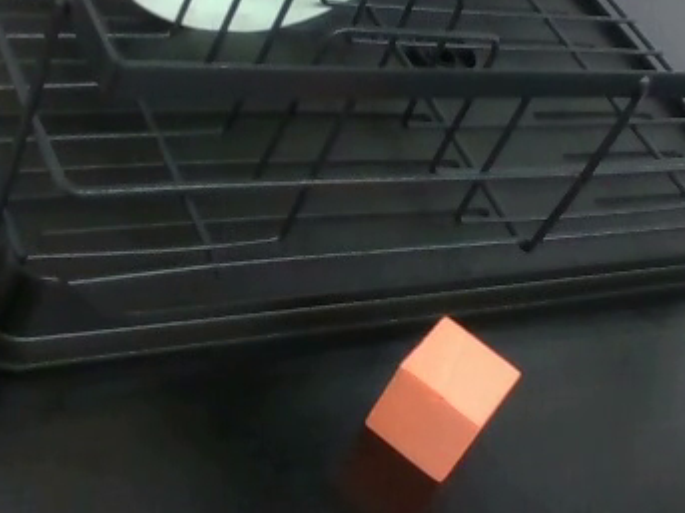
How far from the camera would you say the spot at pixel (232, 318) is?
A) 11 inches
B) 28 inches
C) 18 inches

C) 18 inches

Along the viewing direction, how far away is the spot at pixel (444, 502)?
A) 9 inches
B) 17 inches

B) 17 inches

If I'm looking through this camera, how far away is the spot at pixel (428, 314)?
A) 40 inches
B) 5 inches
C) 10 inches
D) 20 inches

D) 20 inches

Can you tell how far the spot at pixel (338, 432) is from the camera?
A) 12 inches
B) 18 inches
C) 25 inches

B) 18 inches

Give an estimate of the distance between the spot at pixel (138, 298) and the spot at pixel (444, 502).
A) 8 inches
B) 5 inches

B) 5 inches

Who's farther from the camera here, the spot at pixel (216, 156) or the spot at pixel (138, 298)?
A) the spot at pixel (138, 298)
B) the spot at pixel (216, 156)

B) the spot at pixel (216, 156)

How far away does the spot at pixel (48, 340) sit from the point where this was shot?
A) 16 inches
B) 32 inches

A) 16 inches

